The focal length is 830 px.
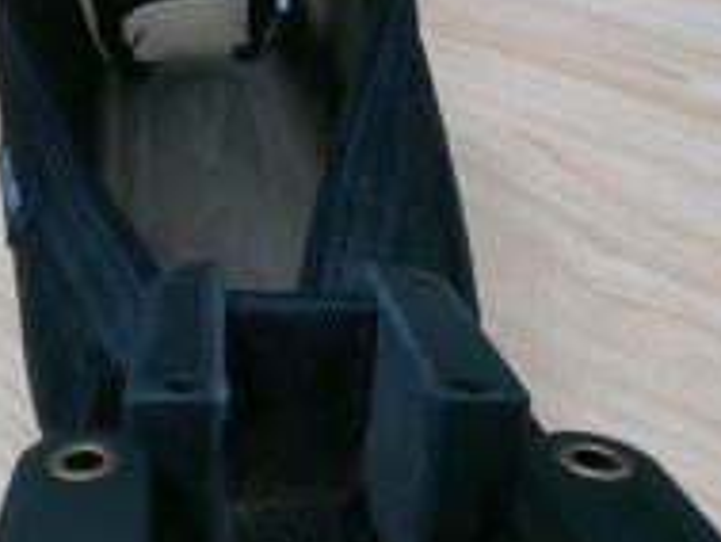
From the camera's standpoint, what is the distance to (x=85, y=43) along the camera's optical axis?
25.0cm

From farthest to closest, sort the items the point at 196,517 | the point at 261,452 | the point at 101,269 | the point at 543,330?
1. the point at 543,330
2. the point at 101,269
3. the point at 261,452
4. the point at 196,517

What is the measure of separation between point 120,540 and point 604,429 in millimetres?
143

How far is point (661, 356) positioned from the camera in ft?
0.662

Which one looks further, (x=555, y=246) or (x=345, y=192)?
(x=555, y=246)

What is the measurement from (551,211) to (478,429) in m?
0.168

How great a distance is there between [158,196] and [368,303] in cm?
15.0

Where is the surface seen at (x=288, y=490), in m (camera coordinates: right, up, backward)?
(-0.009, -0.027, -0.101)

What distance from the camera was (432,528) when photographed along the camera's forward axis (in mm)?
80

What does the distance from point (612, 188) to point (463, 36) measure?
92 mm

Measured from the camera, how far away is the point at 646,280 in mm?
220

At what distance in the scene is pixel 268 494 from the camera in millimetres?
101

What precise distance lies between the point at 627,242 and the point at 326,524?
0.130 m

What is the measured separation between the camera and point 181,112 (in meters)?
0.258

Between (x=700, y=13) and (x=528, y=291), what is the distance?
0.163 metres

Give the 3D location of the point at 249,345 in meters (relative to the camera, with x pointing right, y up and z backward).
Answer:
(-0.013, -0.008, -0.093)

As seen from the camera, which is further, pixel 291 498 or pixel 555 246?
pixel 555 246

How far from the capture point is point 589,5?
32.5 cm

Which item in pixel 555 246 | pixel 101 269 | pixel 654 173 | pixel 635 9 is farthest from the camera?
pixel 635 9

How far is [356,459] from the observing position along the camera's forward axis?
10.0 centimetres

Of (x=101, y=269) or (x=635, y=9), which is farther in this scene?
(x=635, y=9)

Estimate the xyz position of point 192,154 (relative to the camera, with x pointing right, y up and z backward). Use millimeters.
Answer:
(-50, 35, -244)

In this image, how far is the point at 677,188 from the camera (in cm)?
24.7
